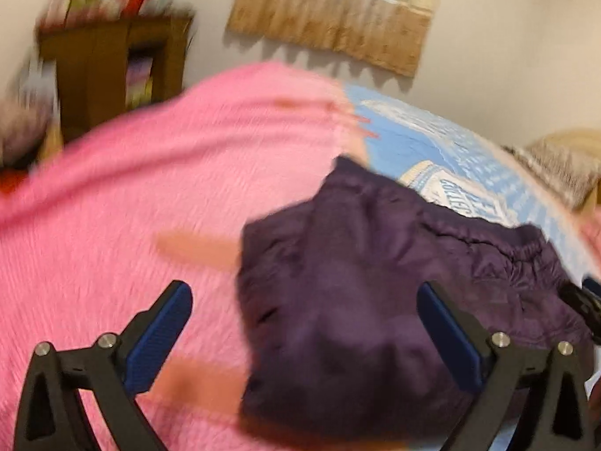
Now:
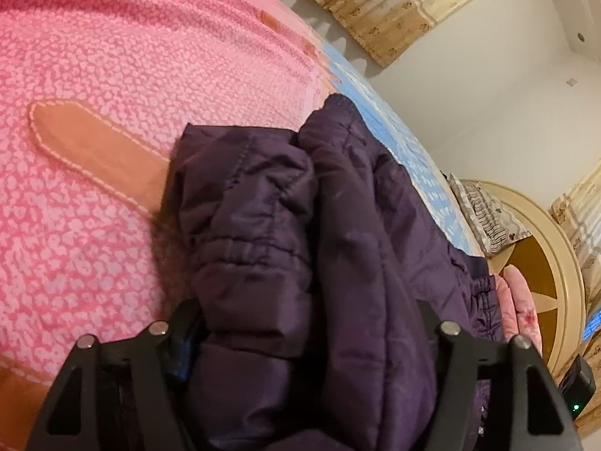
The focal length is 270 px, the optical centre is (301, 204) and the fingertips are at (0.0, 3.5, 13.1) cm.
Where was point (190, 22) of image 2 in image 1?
[224, 145]
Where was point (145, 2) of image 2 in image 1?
[188, 147]
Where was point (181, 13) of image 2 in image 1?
[215, 142]
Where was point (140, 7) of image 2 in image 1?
[187, 153]
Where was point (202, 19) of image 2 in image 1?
[231, 137]
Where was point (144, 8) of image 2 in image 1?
[190, 152]
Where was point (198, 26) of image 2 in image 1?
[231, 145]
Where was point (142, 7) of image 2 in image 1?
[187, 153]
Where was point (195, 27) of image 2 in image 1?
[229, 147]
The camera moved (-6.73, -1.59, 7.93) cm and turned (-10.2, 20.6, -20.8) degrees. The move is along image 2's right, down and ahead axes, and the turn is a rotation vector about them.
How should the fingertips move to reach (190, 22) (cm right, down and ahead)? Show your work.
In image 1: (224, 145)
Lens distortion: too large to triangulate
Depth: about 19.5 cm
Right of the camera: about -10.4 cm
Down from the camera: about -17.0 cm
From the fingertips = (right, down, depth) - fingertips = (-10.4, -17.0, 19.5) - (0.0, 3.5, 13.1) = (-10.4, -20.5, 6.4) cm
Would closing now pinch that exact spot? no
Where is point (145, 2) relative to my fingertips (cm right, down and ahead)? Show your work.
In image 1: (188, 147)
Lens distortion: too large to triangulate
Depth: about 15.2 cm
Right of the camera: about -13.2 cm
Down from the camera: about -17.2 cm
From the fingertips = (right, down, depth) - fingertips = (-13.2, -17.2, 15.2) - (0.0, 3.5, 13.1) = (-13.2, -20.7, 2.1) cm
Would closing now pinch that exact spot? no
